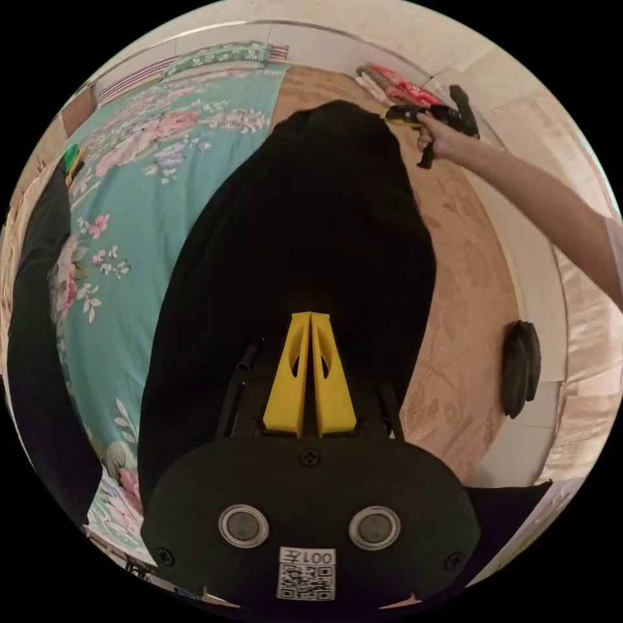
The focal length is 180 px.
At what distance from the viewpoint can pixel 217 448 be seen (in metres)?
0.046

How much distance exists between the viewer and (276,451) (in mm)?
48

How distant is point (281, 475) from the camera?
4.2 centimetres

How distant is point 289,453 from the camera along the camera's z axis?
0.048 metres

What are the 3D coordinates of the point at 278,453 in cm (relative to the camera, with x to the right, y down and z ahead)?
(-1.1, 4.3, 4.7)

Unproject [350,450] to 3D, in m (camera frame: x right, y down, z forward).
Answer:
(0.012, 0.043, 0.049)

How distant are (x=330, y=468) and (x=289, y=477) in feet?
0.042

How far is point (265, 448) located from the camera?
0.159ft

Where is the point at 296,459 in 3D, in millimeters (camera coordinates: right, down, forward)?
(-6, 44, 46)

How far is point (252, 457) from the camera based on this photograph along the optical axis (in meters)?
0.046

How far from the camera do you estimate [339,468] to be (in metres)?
0.044

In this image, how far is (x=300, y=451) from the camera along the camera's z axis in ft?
0.159

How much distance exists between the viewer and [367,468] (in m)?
0.044
